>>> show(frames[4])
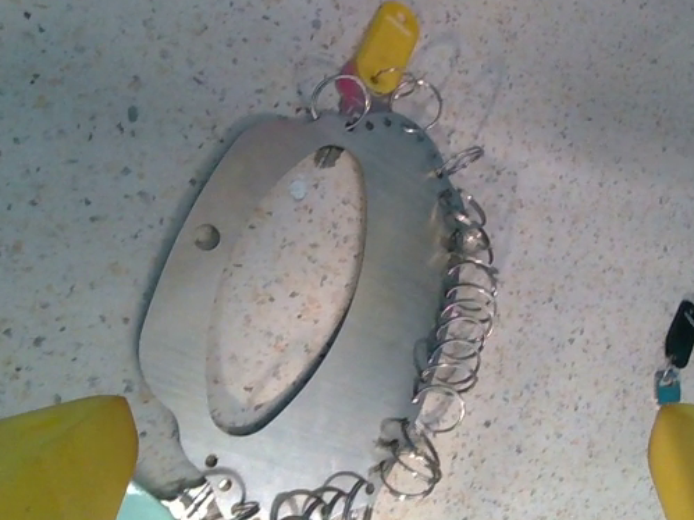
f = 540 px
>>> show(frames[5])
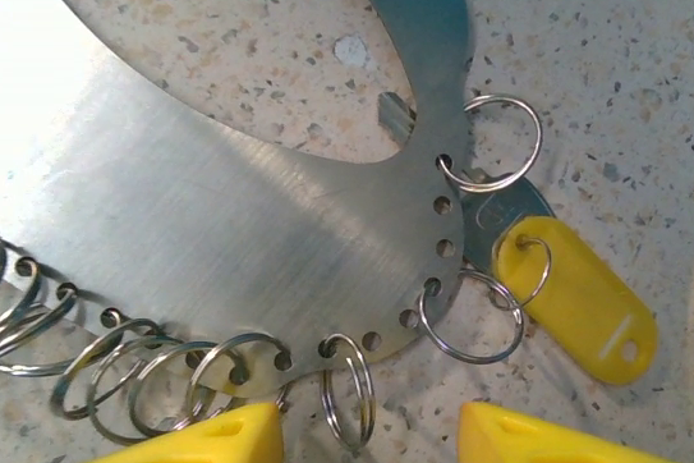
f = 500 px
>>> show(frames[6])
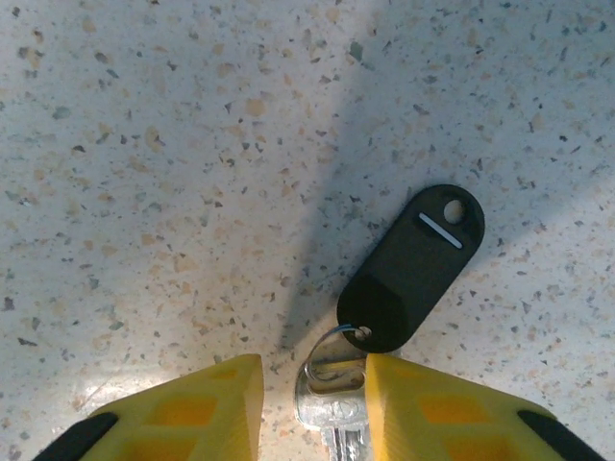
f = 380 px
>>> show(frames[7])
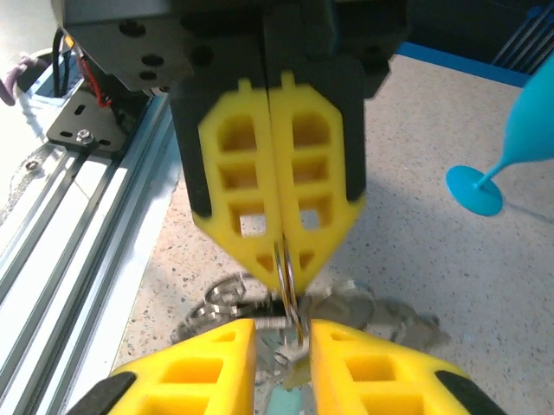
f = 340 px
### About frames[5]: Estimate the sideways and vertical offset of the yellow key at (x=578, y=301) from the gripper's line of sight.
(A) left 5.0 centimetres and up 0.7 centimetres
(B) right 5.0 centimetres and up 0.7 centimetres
B

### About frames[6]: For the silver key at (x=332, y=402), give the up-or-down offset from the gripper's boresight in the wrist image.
Down 1.4 centimetres.

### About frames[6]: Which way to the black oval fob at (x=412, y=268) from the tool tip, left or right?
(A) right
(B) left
A

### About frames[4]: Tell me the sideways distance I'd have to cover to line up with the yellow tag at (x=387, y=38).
Left 0.3 centimetres.

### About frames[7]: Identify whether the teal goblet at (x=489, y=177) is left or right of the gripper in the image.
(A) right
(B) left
A

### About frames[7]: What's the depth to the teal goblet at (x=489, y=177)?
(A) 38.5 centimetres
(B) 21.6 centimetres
A

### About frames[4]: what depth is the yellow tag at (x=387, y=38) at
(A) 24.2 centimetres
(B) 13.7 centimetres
A

